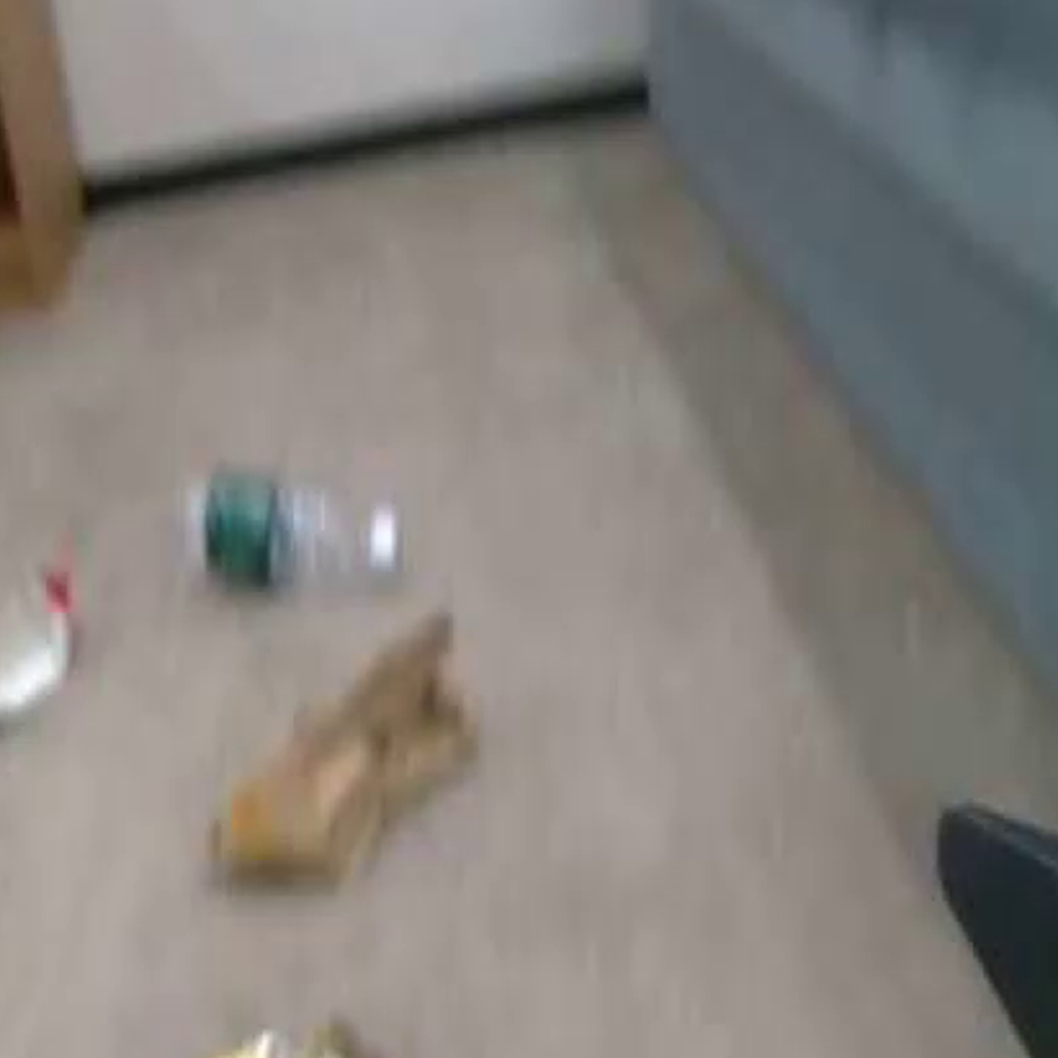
Question: If you measured the small bottle at (266, 531) with a tape, what would you get along its longest side? Tell me briefly.
Answer: It comes to about 15.3 cm.

